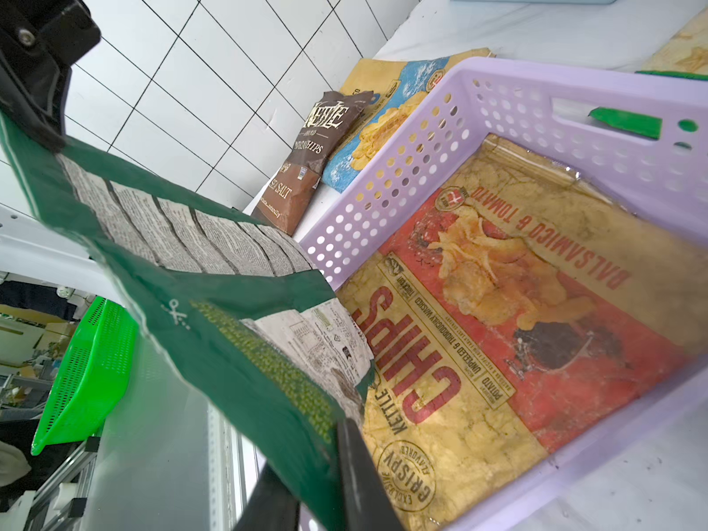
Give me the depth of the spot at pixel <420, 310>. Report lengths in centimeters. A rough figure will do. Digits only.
28
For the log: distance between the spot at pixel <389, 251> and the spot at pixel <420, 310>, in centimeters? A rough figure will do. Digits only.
7
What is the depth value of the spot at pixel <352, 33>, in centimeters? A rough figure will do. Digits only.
58
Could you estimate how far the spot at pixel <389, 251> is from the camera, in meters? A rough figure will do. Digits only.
0.32
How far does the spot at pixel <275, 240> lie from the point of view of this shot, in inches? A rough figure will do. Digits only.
8
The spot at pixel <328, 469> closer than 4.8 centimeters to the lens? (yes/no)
no
